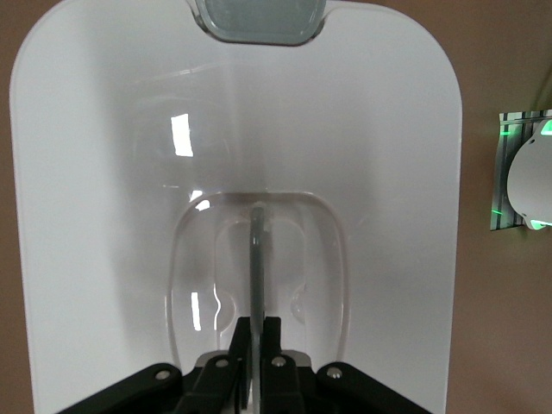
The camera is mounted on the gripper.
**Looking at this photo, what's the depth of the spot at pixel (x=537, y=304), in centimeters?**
64.5 cm

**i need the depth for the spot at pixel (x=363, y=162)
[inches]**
8.0 in

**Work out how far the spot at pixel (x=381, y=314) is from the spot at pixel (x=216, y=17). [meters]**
0.204 m

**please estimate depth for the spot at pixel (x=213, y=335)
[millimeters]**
199 mm

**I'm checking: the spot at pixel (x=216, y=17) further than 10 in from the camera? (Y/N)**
N

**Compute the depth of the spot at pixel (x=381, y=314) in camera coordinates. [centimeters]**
22.0 cm

